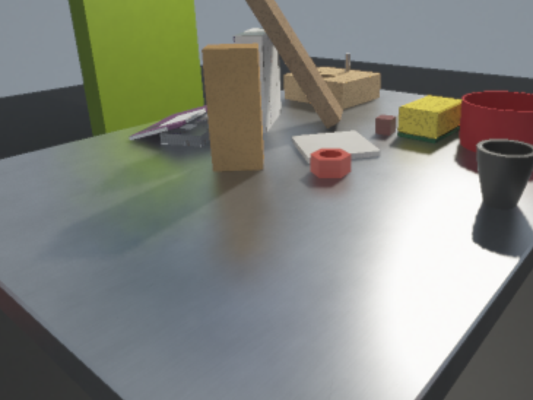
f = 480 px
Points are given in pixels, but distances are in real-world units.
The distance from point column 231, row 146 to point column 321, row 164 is 101 mm.
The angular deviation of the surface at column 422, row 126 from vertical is 0 degrees.
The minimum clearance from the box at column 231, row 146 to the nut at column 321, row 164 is 52 mm.
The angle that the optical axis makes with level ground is 24 degrees.
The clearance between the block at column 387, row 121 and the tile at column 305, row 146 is 29 mm.
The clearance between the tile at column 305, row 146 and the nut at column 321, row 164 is 10 mm.
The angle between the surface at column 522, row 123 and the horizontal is 89 degrees.
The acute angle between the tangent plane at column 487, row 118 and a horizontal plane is 89 degrees.
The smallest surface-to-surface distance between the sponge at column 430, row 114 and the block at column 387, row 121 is 9 mm.
